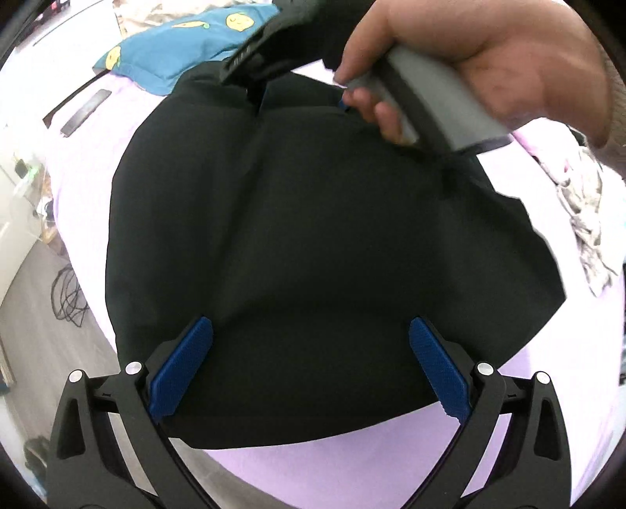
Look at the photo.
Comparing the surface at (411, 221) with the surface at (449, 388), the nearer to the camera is the surface at (449, 388).
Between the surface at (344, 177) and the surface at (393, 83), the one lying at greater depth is the surface at (344, 177).
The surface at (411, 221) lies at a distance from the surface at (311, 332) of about 3.2 inches.
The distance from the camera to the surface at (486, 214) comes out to 5.1 inches.
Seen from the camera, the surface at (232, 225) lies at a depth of 5.0 inches.
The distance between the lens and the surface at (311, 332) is 4.5 inches.
